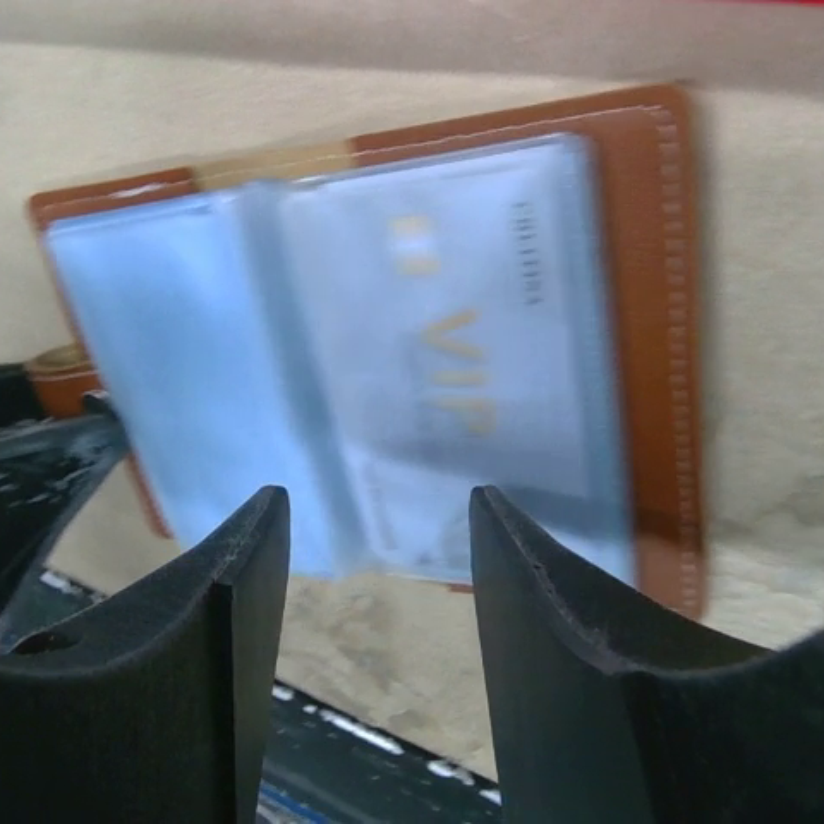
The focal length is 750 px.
### Starting at the middle of the photo, does the path to the brown leather bifold card holder located at x=627, y=124 head away from or towards the right border?
A. away from
B. towards
B

### Which vertical edge of the picture, left or right, is furthest from the brown leather bifold card holder located at x=627, y=124?
A. left
B. right
A

